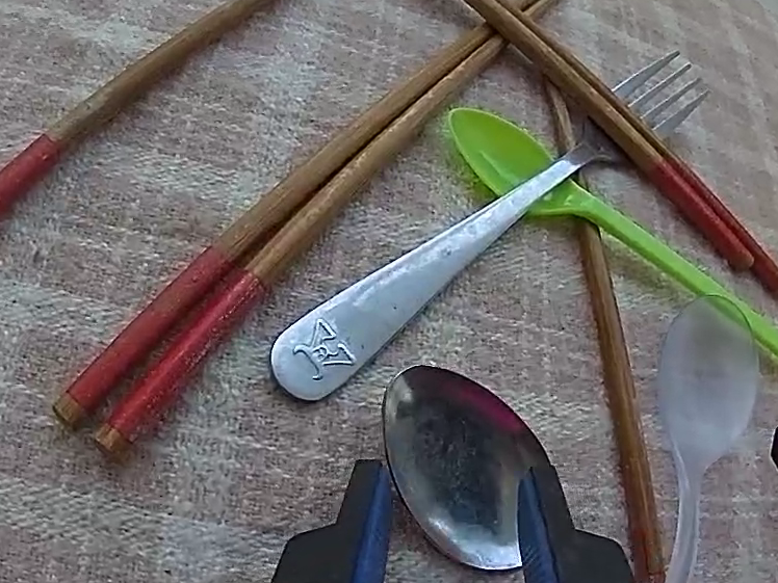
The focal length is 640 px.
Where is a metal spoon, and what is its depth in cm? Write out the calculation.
Pixel: (461, 454)
Opposite edges: (436, 545), (478, 383)
Size in pixels = sqrt((478 - 436)^2 + (545 - 383)^2) = 167 px
Physical size: about 3.6 cm
Distance = focal length * physical size / size in pixels = 640 * 3.6 / 167 = 13.8 cm
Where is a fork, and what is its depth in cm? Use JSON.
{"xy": [340, 337], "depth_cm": 13.5}
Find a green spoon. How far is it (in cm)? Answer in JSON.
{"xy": [496, 150], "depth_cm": 17.0}
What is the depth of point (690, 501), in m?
0.153
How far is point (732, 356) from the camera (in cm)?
17.7
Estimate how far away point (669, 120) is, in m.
0.217
